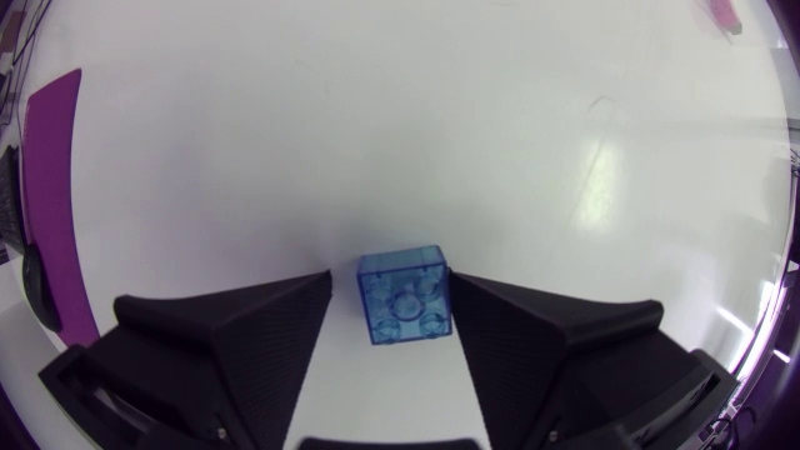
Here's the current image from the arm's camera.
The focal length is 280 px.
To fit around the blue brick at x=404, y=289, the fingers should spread 3.1 centimeters.
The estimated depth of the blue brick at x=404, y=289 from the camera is 9.8 centimeters.
